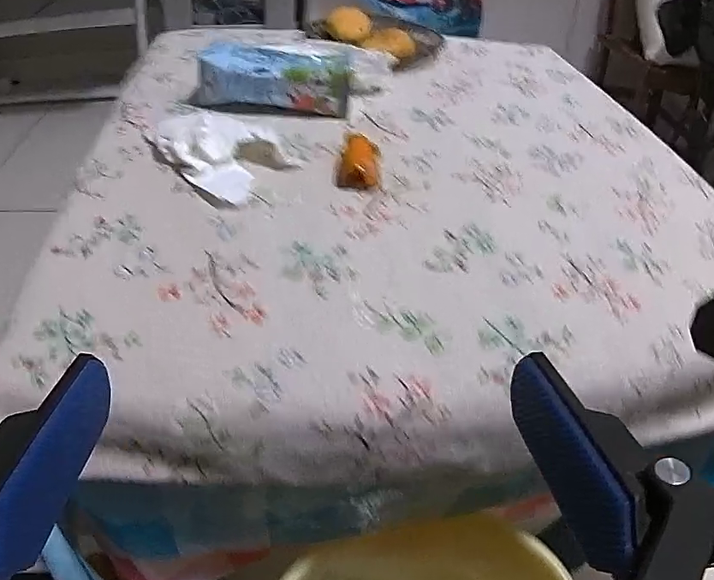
- Depth estimate for the point at (674, 113), please. Give it in millimeters. Reply in plain English.
- That's 1351 mm.
- depth from camera for the point at (434, 305)
Give it in millimeters. Reply in plain English.
- I'd say 253 mm.
- How far does the point at (587, 310) lie from the point of view of this shot? Give it in millimeters. Reply in plain English.
- The point at (587, 310) sits about 258 mm away.
- Check whether the distance from the camera to the point at (186, 433) is below 430 mm.
- Yes.
- If I'm looking through this camera, how far away is the point at (8, 68)? Give it in millimeters. Reply in plain English.
- 1331 mm from the camera.
- Which one is deeper in the image, the point at (663, 387) or the point at (443, 531)? Reply in plain English.
- The point at (443, 531) is the farther one.
- Tell me how far it is between the point at (186, 433) and the point at (443, 531). Give it in millimeters. Reply in plain English.
- Around 252 mm, point to point.
- Distance from the point at (587, 310) to the point at (434, 305)? Give it in millimeters. Reply in plain English.
- About 84 mm apart.
